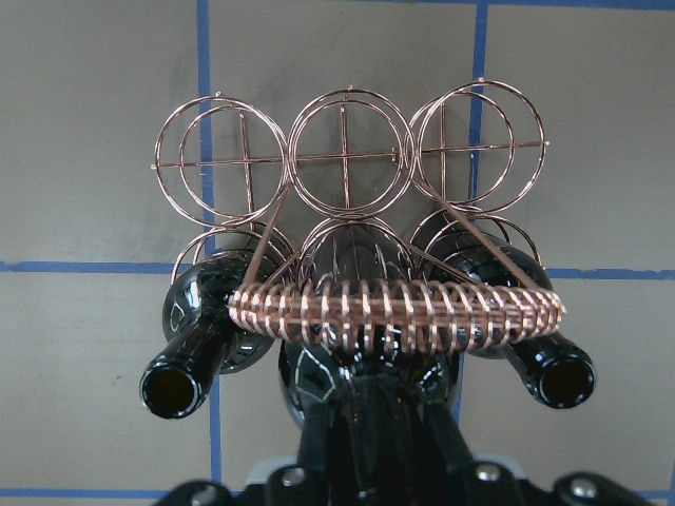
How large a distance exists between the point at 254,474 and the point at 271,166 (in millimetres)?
312

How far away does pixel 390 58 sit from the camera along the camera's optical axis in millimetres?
420

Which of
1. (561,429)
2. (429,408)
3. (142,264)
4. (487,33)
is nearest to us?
(429,408)

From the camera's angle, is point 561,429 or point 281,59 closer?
point 281,59

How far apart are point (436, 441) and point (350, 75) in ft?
1.176

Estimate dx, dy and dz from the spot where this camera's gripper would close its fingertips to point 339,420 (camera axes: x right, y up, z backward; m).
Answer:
(-0.012, 0.010, 0.017)

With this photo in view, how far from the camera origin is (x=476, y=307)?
132 mm

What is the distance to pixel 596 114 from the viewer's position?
1.420ft

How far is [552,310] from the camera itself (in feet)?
0.449

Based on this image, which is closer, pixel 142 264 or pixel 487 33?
pixel 487 33

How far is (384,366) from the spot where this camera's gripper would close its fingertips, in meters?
0.022

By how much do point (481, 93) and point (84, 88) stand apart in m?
0.345

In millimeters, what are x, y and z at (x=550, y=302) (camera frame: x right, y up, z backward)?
(58, -15, -138)

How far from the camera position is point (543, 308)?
0.137m

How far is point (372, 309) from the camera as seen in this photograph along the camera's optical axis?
132mm

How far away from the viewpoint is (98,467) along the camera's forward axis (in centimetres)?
49.2

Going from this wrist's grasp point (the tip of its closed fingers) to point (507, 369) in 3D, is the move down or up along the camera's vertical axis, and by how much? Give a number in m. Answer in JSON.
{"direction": "down", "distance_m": 0.058}

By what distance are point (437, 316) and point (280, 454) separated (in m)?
0.418

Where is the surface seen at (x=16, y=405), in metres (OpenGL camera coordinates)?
(-0.323, -0.153, -0.477)

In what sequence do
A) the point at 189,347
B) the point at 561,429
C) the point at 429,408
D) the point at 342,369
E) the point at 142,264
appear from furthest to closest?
1. the point at 561,429
2. the point at 142,264
3. the point at 189,347
4. the point at 342,369
5. the point at 429,408

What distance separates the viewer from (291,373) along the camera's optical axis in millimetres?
189

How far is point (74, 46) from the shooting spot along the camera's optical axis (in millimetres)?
413

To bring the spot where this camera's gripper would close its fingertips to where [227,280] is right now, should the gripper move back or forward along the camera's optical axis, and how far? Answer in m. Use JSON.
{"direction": "forward", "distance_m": 0.127}

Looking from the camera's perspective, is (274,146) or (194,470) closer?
(274,146)

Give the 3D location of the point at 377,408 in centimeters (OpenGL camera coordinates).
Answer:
(0.9, -4.5, -13.9)

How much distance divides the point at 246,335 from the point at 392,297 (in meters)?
0.168

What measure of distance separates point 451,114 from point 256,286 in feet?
1.118
